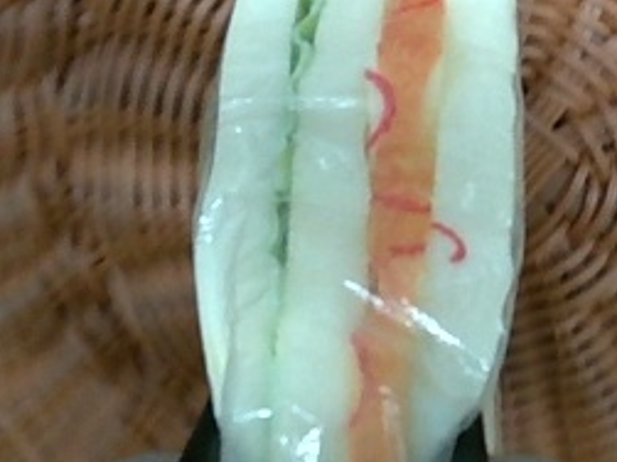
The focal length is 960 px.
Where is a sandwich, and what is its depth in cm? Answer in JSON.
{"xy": [369, 217], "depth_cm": 14.4}
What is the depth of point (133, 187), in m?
0.243
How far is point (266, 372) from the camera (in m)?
0.134
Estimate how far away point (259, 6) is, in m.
0.163
